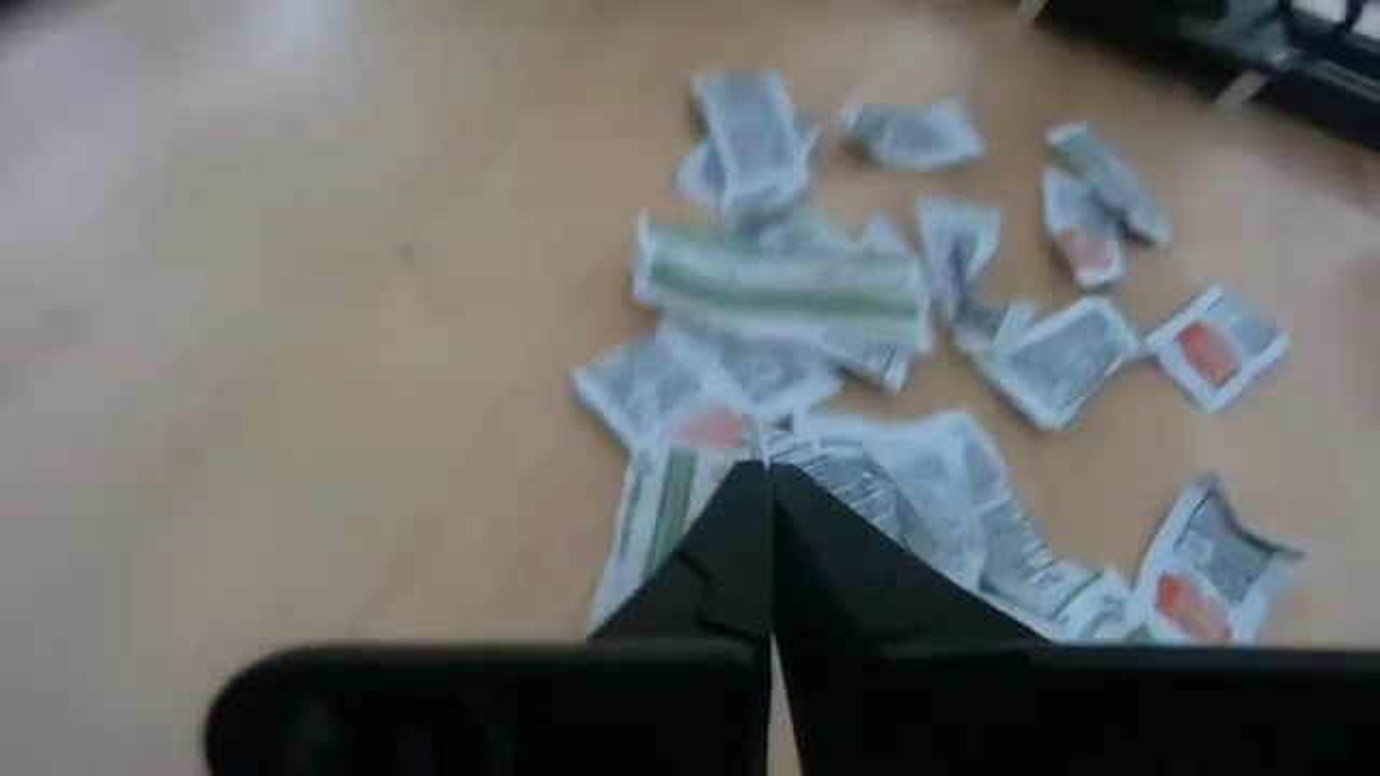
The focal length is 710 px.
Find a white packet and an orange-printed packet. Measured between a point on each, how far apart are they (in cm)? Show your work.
White packet: at (1219, 343), depth ≈ 24.2 cm
Orange-printed packet: at (1081, 223), depth ≈ 26.2 cm
Gap across the image ≈ 6.0 cm
Depth gap = 26.2 − 24.2 = 2.0 cm
Distance = √(gap across the image² + depth gap²) = √(6.0² + 2.0²) = 6.3 cm
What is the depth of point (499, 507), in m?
0.158
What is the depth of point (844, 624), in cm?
6.3
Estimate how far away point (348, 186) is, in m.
0.197
